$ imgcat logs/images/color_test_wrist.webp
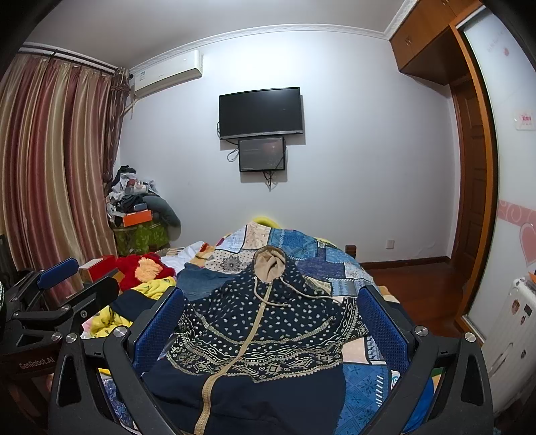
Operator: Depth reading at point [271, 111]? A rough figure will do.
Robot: Estimated at 157 cm.
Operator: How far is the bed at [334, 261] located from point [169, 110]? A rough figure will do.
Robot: Looks like 209 cm.
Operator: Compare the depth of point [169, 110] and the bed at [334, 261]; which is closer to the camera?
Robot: The bed at [334, 261] is closer to the camera.
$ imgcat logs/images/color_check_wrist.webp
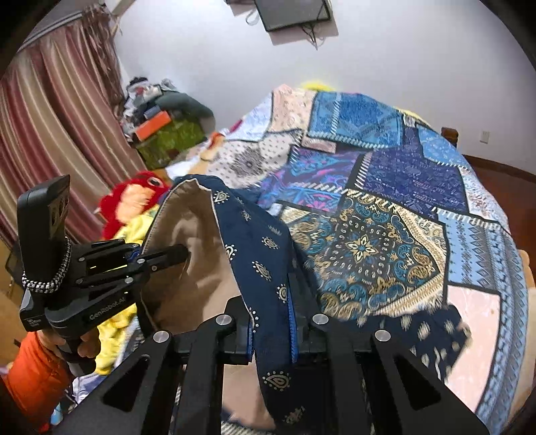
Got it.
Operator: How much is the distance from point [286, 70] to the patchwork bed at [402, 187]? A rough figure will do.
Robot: Straight line: 123 cm.
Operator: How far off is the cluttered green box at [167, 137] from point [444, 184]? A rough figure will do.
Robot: Roughly 162 cm in a straight line.
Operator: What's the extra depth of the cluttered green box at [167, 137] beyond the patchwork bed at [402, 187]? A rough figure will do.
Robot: 103 cm.
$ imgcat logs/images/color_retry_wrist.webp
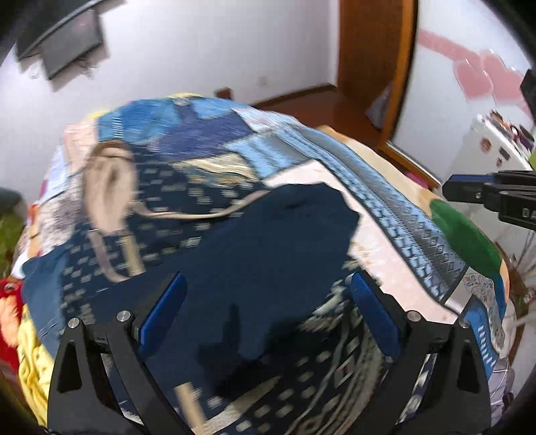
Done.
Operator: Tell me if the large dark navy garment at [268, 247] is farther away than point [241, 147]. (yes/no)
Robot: No
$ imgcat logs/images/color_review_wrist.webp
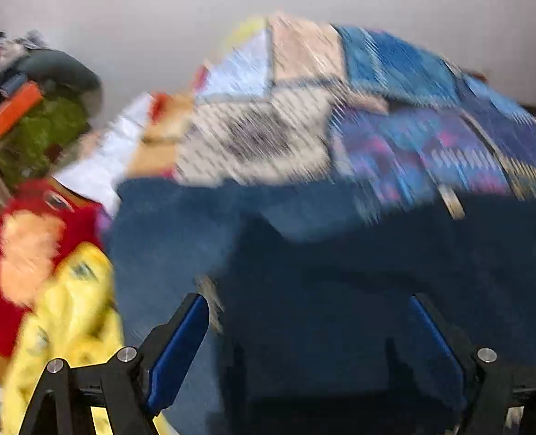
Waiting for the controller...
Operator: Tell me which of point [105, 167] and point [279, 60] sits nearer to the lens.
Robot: Should be point [279, 60].
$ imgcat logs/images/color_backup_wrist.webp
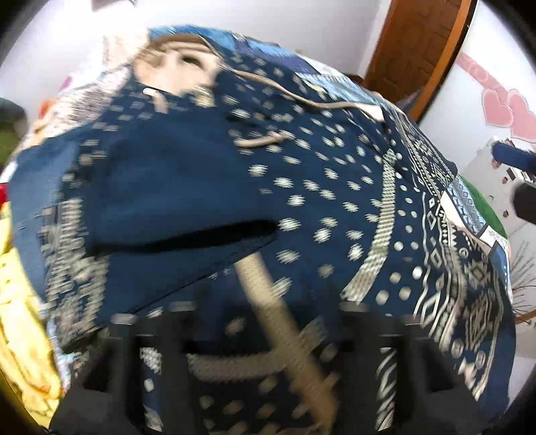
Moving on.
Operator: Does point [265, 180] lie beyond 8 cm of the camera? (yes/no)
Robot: Yes
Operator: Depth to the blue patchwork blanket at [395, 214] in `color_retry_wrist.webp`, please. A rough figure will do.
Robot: The depth is 24 cm.
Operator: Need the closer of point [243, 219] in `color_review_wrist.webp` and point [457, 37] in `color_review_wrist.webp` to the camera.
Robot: Pretty sure it's point [243, 219] in `color_review_wrist.webp`.
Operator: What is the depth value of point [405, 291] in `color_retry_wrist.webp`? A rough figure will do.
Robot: About 18 cm.
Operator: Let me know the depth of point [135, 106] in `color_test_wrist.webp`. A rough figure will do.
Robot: Point [135, 106] in `color_test_wrist.webp` sits about 174 cm away.
